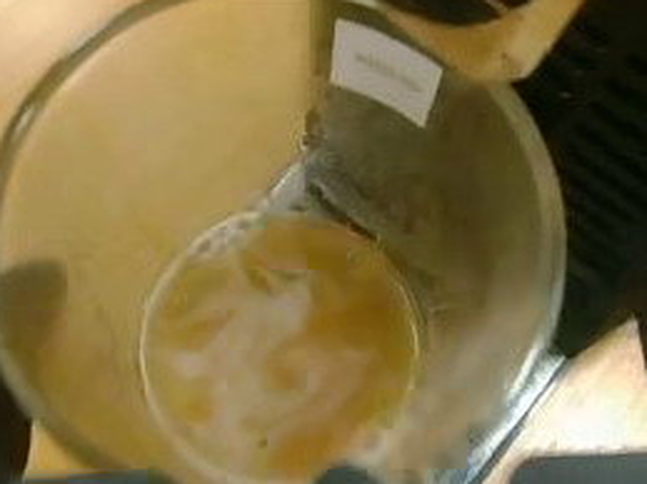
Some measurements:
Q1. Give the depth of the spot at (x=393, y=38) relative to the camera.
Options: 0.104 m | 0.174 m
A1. 0.104 m

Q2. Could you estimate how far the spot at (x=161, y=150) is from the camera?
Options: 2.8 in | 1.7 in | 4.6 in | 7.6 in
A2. 4.6 in

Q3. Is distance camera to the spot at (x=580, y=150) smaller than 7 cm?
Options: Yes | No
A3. No

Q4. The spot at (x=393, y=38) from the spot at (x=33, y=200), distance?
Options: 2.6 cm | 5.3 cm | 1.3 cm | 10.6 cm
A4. 5.3 cm

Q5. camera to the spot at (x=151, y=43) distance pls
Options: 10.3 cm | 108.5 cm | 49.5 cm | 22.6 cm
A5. 10.3 cm

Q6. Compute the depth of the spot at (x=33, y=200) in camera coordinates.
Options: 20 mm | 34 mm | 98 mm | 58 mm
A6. 98 mm

